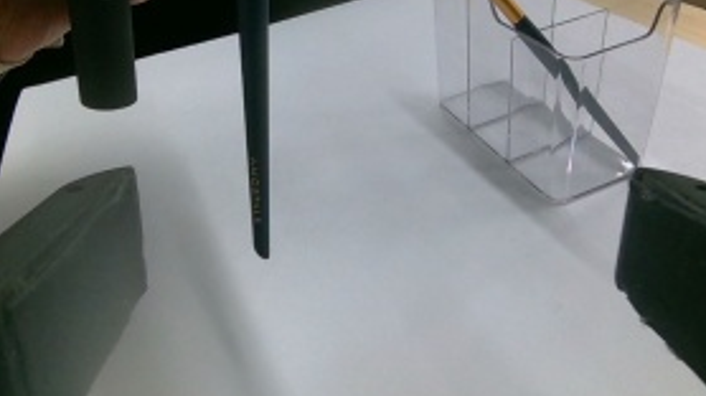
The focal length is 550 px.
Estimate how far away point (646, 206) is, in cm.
8.5
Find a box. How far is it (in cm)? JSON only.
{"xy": [552, 95], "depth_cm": 26.0}
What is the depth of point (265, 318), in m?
0.257
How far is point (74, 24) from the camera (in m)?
0.215
